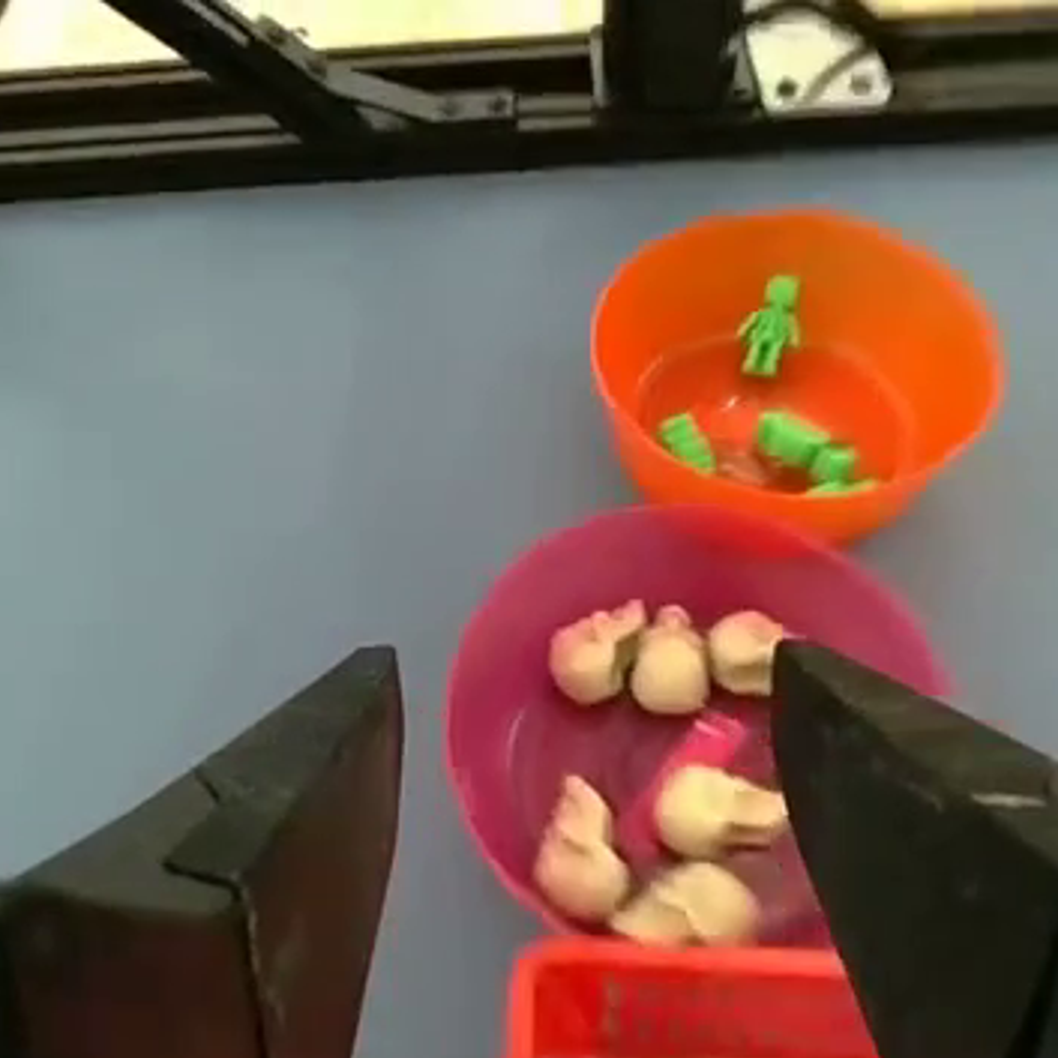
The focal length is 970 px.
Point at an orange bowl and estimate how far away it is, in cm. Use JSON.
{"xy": [891, 373], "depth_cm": 31.3}
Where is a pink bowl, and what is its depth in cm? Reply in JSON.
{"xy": [711, 558], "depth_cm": 26.4}
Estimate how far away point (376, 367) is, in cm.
35.1
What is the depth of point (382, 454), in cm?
32.8
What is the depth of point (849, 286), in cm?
31.7
